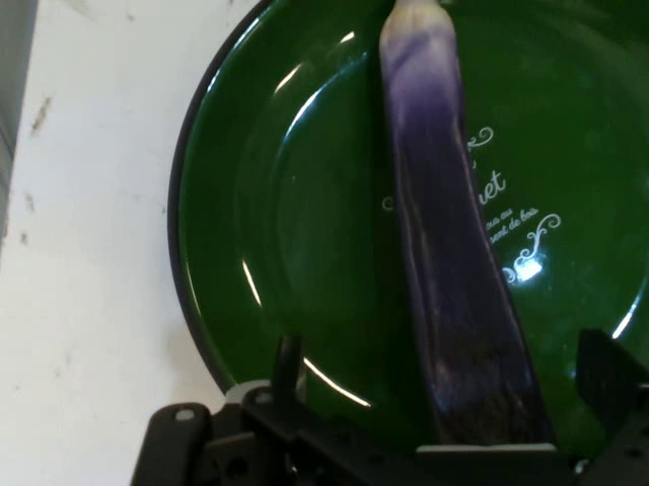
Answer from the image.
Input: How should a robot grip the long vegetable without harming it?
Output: Close the jaws gently around its middle so the soft skin doesn't bruise.
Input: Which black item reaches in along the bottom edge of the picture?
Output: The robot's gripper
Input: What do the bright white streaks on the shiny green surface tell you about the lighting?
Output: They are reflections of light bouncing off the glossy surface.
Input: Is distance camera to the eggplant @ column 447, row 253 smaller than 10 cm? True or false?
Output: False.
Input: What depth would a depth sensor at the camera report for the green plate @ column 295, row 232, in cm?
Output: 25.4
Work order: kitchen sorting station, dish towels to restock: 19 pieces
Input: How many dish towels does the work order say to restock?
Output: The work order says to restock 19 pieces.
